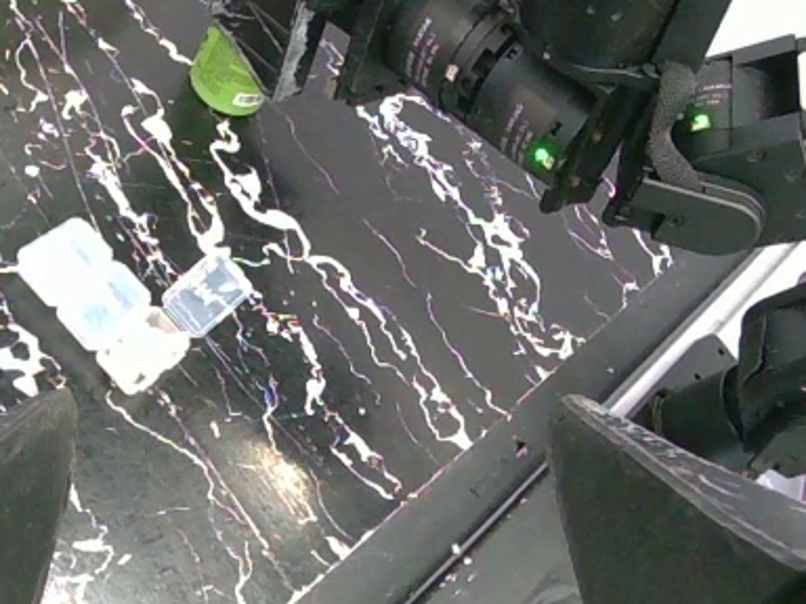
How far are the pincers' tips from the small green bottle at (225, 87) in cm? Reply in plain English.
I estimate 36 cm.
